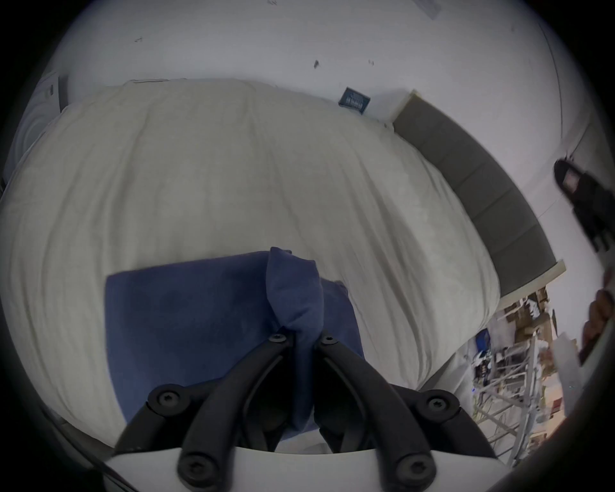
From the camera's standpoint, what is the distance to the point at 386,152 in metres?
0.542

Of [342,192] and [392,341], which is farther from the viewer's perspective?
[342,192]

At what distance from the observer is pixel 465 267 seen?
0.400 meters

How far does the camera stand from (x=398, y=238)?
330 mm

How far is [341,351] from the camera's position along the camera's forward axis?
0.077 m

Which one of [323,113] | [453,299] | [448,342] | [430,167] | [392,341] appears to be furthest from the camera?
[430,167]

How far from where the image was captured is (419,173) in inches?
22.50

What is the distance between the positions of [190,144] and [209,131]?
2.41 inches

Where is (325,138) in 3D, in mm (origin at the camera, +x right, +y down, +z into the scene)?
(47, -283, 424)

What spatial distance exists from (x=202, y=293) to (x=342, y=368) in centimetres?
13.5

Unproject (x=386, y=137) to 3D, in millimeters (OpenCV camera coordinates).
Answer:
(358, -494, 683)

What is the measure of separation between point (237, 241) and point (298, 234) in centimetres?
8.2

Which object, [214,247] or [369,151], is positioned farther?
[369,151]

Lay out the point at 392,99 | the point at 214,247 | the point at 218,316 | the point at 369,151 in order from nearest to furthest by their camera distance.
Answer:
the point at 218,316 → the point at 214,247 → the point at 369,151 → the point at 392,99

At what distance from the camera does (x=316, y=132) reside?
0.425 metres

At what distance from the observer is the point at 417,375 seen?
206 mm

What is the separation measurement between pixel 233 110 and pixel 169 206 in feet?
1.121

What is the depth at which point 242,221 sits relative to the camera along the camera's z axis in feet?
0.718

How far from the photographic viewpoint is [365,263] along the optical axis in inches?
10.50

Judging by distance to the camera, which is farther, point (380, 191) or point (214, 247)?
point (380, 191)

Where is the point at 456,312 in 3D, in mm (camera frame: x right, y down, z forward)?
(337, 148, 307)

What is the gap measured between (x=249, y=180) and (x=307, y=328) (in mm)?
229

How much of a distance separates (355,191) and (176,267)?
324mm
